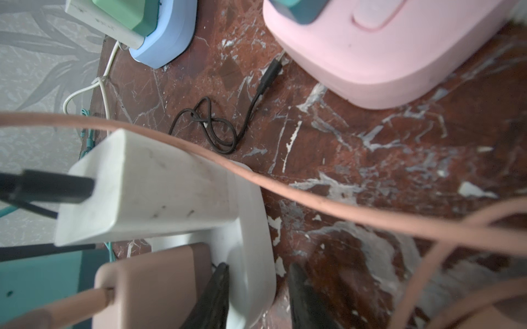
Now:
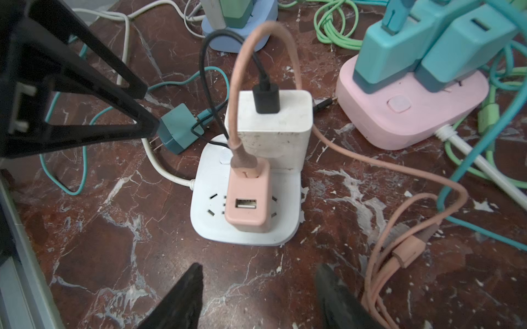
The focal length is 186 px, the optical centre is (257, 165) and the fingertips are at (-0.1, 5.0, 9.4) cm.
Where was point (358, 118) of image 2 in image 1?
[319, 75]
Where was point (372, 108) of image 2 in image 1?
[324, 50]
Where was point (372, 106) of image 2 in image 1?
[323, 45]
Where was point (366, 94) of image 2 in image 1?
[307, 27]
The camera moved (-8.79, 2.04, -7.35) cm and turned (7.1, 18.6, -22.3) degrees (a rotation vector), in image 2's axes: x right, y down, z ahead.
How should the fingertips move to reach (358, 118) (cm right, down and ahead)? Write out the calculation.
In image 1: (319, 75)
Lens distortion: small
With the camera's turn undone = (319, 75) rotated by (-7.1, -18.6, 22.3) degrees = (278, 122)
Shift in x = 278 - 358 = -80 px
Pixels from centre = 278 - 257 = 21 px
Depth = (focal length · move right - pixels from centre · move ahead) / shift = (186 · (-8.79) - 21 · (-7.35)) / (-80) = (-1634.94 - (-154.35)) / (-80) = -1480.59 / (-80) = 18.5 cm
Right of the camera ≈ 10.2 cm
Down from the camera ≈ -4.3 cm
From the fingertips = (right, down, depth) - fingertips = (10.2, -4.3, 18.5) - (-0.1, 5.0, 9.4) = (10.3, -9.3, 9.1) cm
Between the fingers? no
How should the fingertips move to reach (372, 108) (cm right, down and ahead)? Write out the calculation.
In image 1: (324, 50)
Lens distortion: small
With the camera's turn undone = (324, 50) rotated by (-7.1, -18.6, 22.3) degrees = (289, 105)
Shift in x = 289 - 372 = -83 px
Pixels from centre = 289 - 257 = 32 px
Depth = (focal length · move right - pixels from centre · move ahead) / shift = (186 · (-8.79) - 32 · (-7.35)) / (-83) = (-1634.94 - (-235.2)) / (-83) = -1399.74 / (-83) = 16.9 cm
Right of the camera ≈ 10.5 cm
Down from the camera ≈ -4.8 cm
From the fingertips = (right, down, depth) - fingertips = (10.5, -4.8, 16.9) - (-0.1, 5.0, 9.4) = (10.6, -9.8, 7.5) cm
Between the fingers? no
